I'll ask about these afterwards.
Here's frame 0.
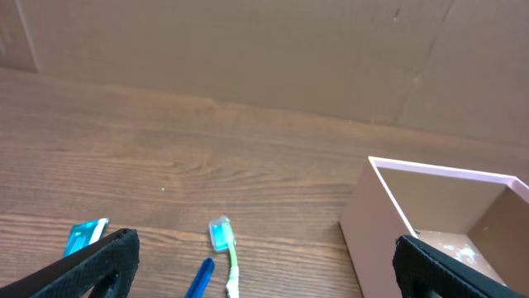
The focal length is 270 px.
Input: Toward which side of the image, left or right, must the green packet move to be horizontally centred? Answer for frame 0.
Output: right
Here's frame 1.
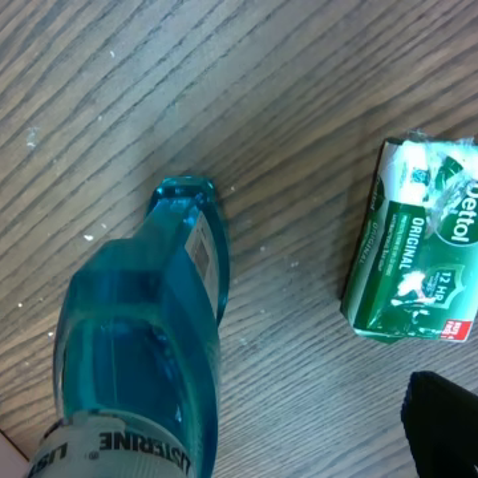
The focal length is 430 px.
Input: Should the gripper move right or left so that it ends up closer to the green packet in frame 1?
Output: right
